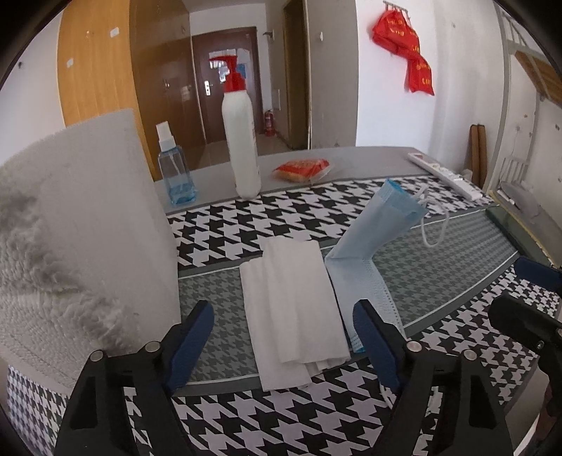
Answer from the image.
Measured across, the white cloth at <297, 336> comes to 2.7 inches.
Along the camera's viewing axis, the white cloth at <297, 336> is 5.3 inches out.
